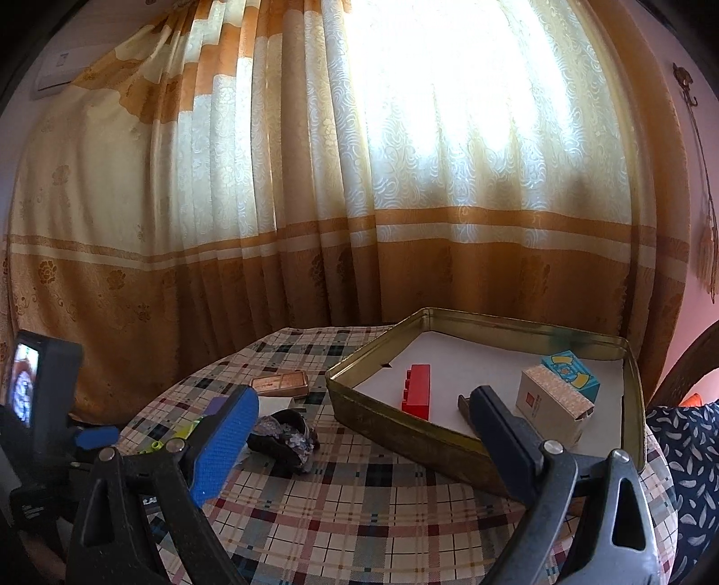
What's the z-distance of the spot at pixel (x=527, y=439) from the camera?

6.9 cm.

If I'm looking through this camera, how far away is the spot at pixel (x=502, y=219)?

47.2 cm.

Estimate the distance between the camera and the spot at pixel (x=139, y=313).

85.0 cm.

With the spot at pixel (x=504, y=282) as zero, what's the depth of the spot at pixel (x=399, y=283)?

7.8 cm.

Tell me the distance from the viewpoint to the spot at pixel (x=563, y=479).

4.9 cm.

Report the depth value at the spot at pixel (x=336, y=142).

55.3 cm.

